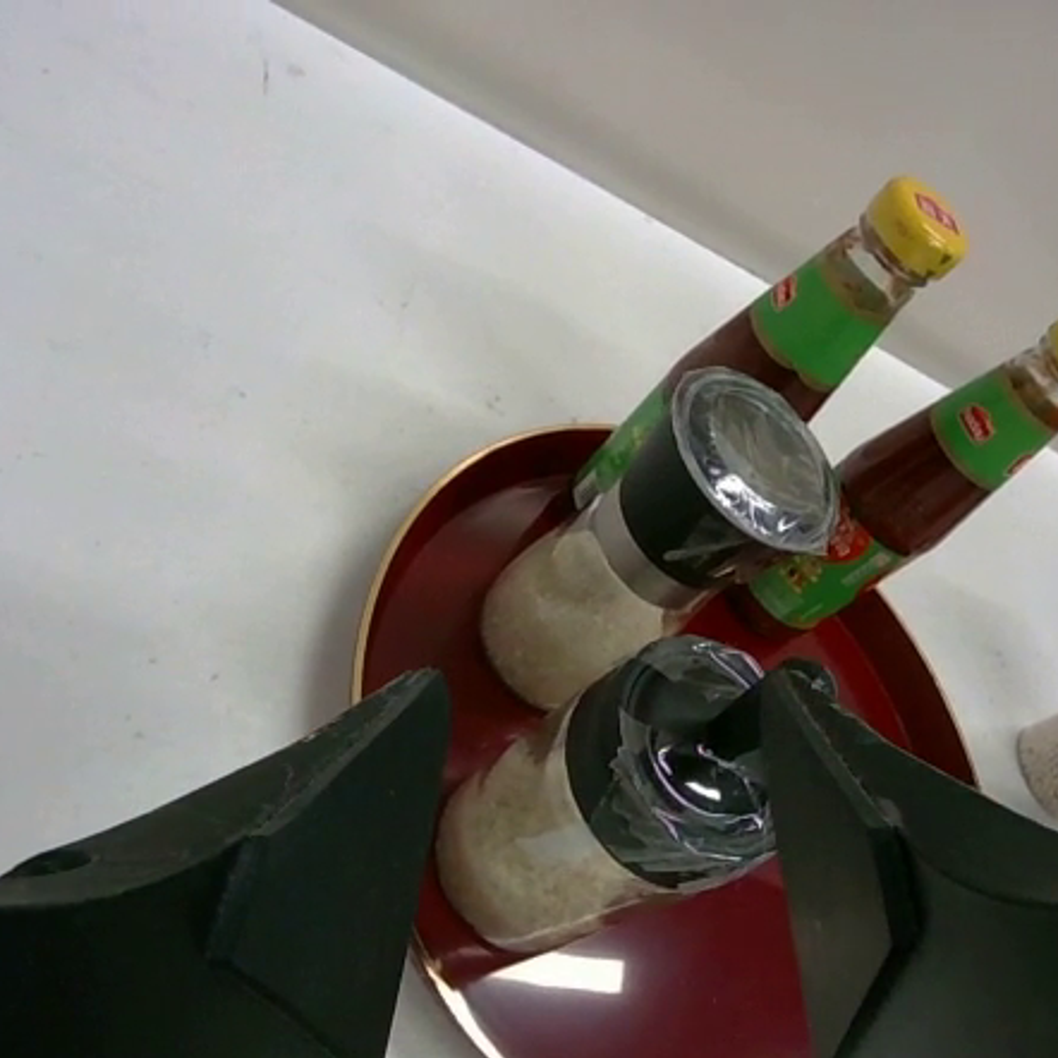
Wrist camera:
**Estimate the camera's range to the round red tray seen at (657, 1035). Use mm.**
approximately 312 millimetres

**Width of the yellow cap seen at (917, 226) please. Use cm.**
approximately 3.2 centimetres

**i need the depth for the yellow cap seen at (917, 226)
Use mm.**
approximately 276 millimetres

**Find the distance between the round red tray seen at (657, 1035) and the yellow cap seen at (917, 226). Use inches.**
approximately 10.7 inches

